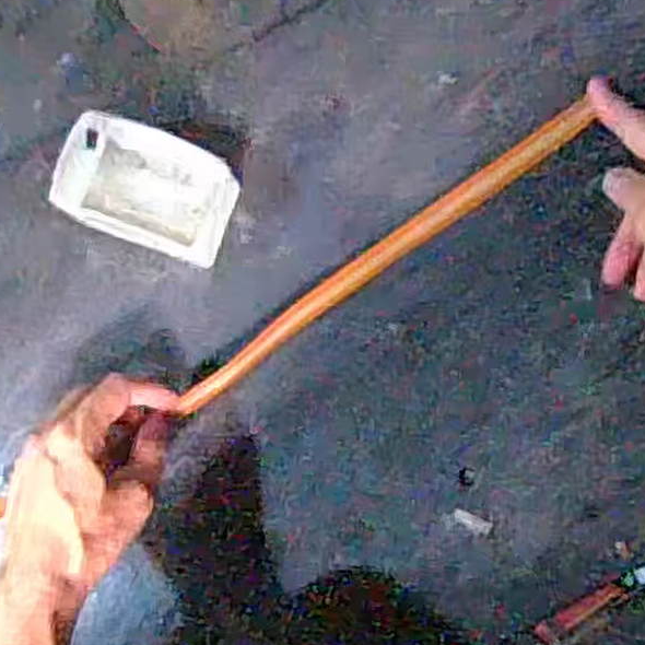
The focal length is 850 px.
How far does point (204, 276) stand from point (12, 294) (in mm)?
134

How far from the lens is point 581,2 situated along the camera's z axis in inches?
21.77

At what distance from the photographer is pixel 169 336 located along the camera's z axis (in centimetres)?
57.2

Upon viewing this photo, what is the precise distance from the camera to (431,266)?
0.56 metres

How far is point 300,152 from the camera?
0.57m

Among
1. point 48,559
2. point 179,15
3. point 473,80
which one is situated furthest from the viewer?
point 179,15

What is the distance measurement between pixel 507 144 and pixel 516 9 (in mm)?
90

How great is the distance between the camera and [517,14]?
0.56m

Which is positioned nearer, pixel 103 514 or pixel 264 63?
pixel 103 514

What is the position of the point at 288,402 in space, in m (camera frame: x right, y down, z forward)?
(-0.022, 0.054, 0.560)

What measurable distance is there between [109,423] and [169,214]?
5.79 inches

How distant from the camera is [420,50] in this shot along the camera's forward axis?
575 millimetres

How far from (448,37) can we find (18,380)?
365 mm

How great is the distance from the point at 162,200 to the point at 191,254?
0.177 feet

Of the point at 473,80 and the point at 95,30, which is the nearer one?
the point at 473,80

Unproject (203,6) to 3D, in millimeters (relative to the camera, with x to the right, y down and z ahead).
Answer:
(-81, -218, 619)

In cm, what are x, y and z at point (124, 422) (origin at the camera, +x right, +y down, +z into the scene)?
(-11.7, 6.0, 50.7)

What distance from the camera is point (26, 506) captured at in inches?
18.50

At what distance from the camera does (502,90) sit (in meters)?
0.55

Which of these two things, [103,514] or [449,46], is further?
[449,46]

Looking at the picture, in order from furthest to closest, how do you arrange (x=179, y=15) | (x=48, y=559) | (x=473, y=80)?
(x=179, y=15) > (x=473, y=80) > (x=48, y=559)

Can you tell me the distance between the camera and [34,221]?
23.47 inches

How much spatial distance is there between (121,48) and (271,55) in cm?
10.7
